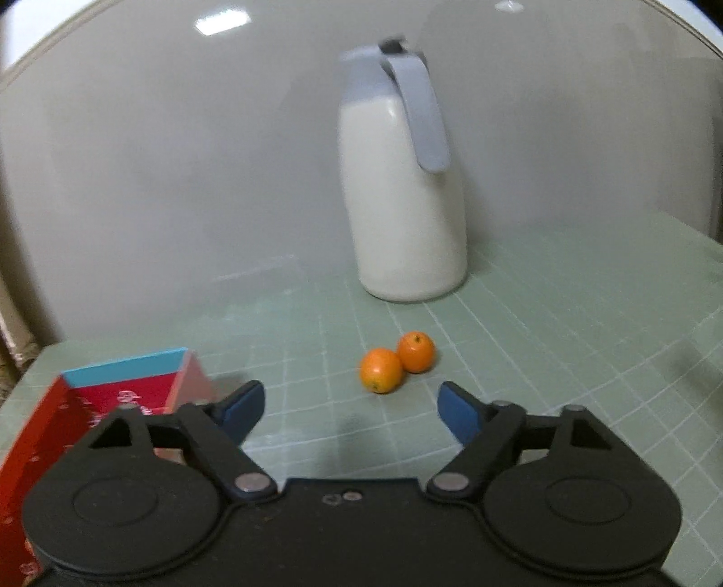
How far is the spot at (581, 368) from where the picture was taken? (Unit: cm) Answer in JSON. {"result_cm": 21.7}
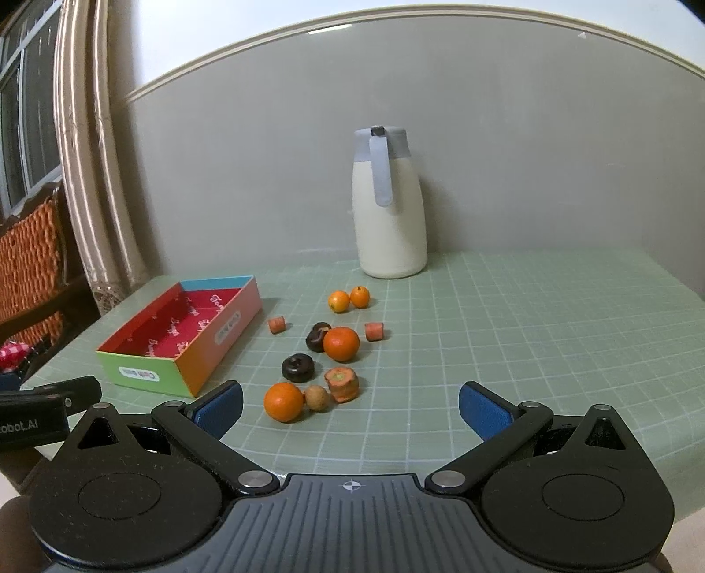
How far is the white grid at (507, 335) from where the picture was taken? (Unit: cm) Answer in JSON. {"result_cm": 38.1}
